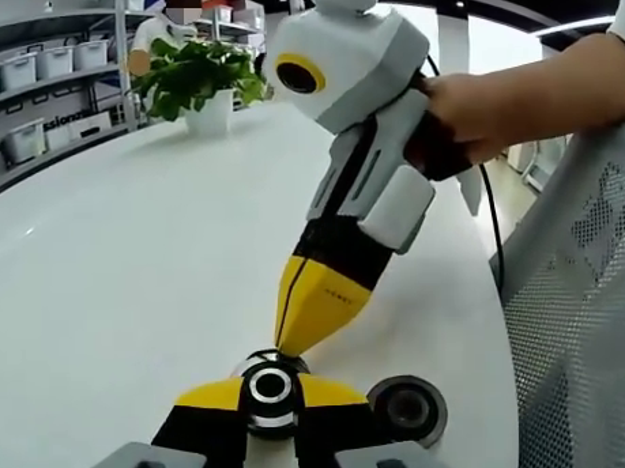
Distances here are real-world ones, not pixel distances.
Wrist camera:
Length of the straight line joining point (x=204, y=120) and point (x=450, y=467)? -> Roughly 817 mm
If I'm looking through this camera, how far away is point (x=59, y=301)? -> Roughly 171 mm
What's the camera's distance to point (x=271, y=437)? -> Roughly 111 mm
How far back from the lens is point (x=204, y=120)? -> Roughly 698 mm
What's the 3D distance point (x=271, y=437) to point (x=102, y=275)? -> Roughly 204 mm
What's the 3D distance point (x=451, y=49) to point (x=40, y=226)? -> Roughly 6109 mm
Which is closer to where the photo was taken from, point (x=102, y=275) or point (x=40, y=226)? -> Point (x=102, y=275)
With point (x=450, y=467) as zero, what's the depth of point (x=451, y=49)? -> Roughly 4114 mm
